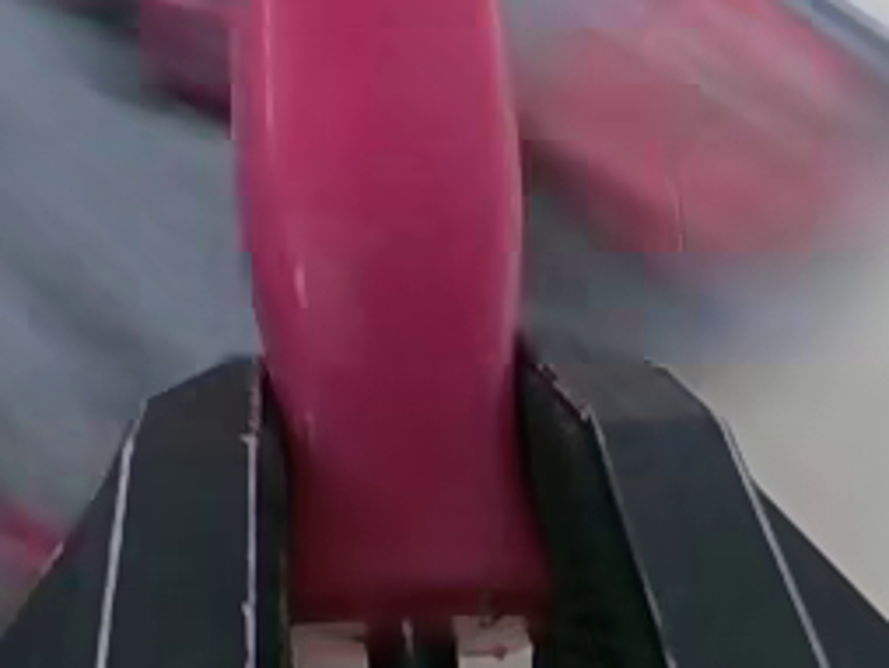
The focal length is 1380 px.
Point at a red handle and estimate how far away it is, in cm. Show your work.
Pixel: (379, 194)
Edges: (237, 127), (509, 104)
Apparent size = sqrt((509 - 237)^2 + (127 - 104)^2) = 273 px
Real size ≈ 1.9 cm
Distance from the camera = focal length * real size / apparent size = 1380 * 1.9 / 273 = 9.6 cm
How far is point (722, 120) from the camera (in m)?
0.236
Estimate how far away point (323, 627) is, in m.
0.086
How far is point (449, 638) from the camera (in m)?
0.086
